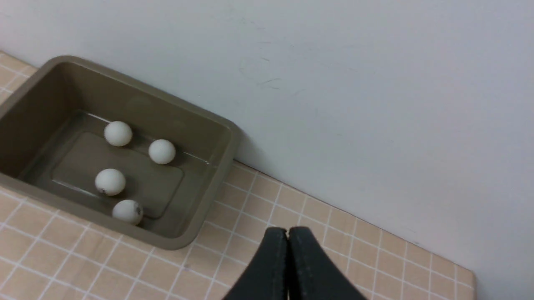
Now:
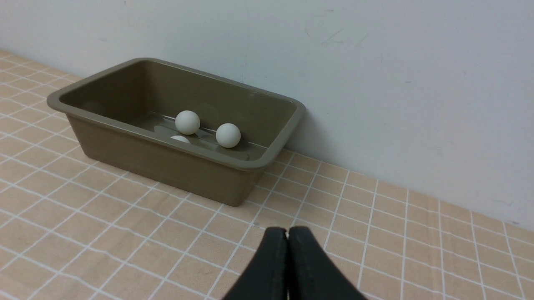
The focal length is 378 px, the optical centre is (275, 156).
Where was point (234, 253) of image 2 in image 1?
out of view
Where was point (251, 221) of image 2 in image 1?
[181, 264]
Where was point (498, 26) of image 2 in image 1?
[431, 119]
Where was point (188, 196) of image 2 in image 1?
[122, 237]
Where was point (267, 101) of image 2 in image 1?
[204, 122]
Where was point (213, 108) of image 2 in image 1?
[146, 116]
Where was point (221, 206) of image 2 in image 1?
[153, 248]
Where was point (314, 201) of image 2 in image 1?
[243, 230]
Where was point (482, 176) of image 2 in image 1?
[395, 210]
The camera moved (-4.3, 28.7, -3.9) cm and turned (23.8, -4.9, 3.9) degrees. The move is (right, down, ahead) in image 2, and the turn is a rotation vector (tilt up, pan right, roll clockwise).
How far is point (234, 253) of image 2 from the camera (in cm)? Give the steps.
Match in image 1: out of view, so can't triangulate
Depth ≈ 43.4 cm
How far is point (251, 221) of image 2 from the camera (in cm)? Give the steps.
Match in image 1: (181, 264)
Lens distortion: small
With the camera's turn undone = (181, 264) rotated by (-23.8, 4.9, -3.9) degrees = (212, 473)
Parallax in y = 473 − 221 = 252 px
Pixels from centre = 473 − 156 = 317 px
Depth = (focal length × move down − pixels from centre × move ahead) / parallax = (378 × 28.7 − 317 × (-3.9)) / 252 = (10848.6 − (-1236.3)) / 252 = 12084.9 / 252 = 48.0 cm
